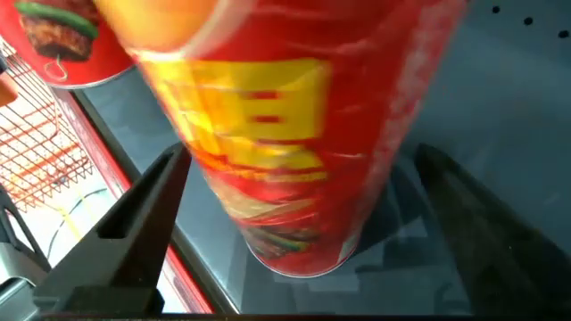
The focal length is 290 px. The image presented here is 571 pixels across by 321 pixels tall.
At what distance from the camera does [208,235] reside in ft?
0.580

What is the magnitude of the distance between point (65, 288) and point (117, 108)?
0.208m

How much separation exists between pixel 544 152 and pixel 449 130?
0.200ft

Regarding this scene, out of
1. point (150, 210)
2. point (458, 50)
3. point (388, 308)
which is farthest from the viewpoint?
point (458, 50)

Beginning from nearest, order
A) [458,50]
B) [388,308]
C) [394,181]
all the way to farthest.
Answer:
[388,308], [394,181], [458,50]

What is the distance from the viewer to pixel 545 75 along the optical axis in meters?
0.221

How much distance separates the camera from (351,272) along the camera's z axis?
16.0 cm

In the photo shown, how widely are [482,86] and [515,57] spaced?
0.037 metres

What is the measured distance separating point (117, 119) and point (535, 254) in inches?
10.17

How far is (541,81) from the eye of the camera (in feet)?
0.726

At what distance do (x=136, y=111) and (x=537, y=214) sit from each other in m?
0.286

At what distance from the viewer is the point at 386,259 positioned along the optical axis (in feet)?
0.536

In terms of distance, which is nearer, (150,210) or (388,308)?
(150,210)

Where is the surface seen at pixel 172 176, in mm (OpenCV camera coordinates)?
(-39, 6, 102)

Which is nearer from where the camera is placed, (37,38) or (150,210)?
(150,210)

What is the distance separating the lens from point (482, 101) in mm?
224

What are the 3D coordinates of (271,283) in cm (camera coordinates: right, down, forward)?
(-0.7, 6.8, 16.0)

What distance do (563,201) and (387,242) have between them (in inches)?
4.41

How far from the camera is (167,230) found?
0.316ft

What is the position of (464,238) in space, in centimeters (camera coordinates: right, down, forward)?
(5.5, 2.4, 8.9)

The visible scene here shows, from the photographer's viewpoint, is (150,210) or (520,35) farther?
(520,35)

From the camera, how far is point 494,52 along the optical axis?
0.238 m

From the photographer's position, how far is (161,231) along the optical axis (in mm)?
92
